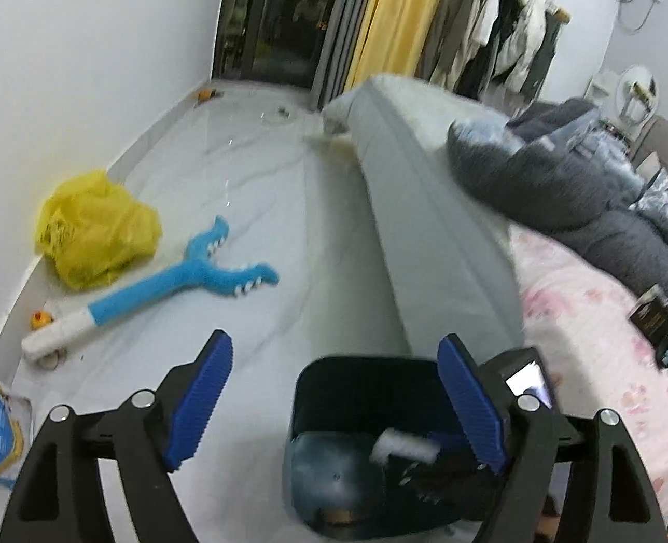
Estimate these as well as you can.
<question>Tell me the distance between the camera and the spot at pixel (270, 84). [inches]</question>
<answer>76.5</answer>
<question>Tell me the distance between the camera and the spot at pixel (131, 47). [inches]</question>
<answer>28.4</answer>
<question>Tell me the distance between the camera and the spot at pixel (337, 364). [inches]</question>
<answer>14.9</answer>
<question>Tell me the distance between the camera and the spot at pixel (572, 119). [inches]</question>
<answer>20.1</answer>
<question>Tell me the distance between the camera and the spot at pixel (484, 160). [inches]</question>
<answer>15.2</answer>
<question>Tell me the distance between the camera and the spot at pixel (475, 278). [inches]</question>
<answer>15.4</answer>
